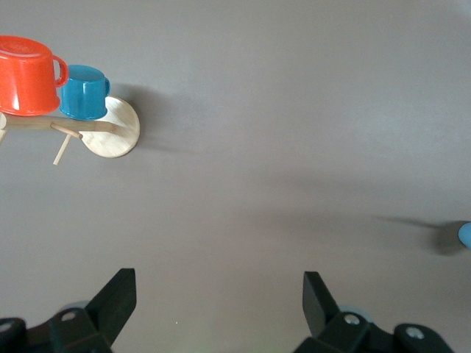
Pointing the fingers straight at the cup at (x=28, y=81) calls for a shift of twenty-four centimetres to the left and sixteen centimetres up.
The depth of the cup at (x=28, y=81) is thirty-three centimetres.
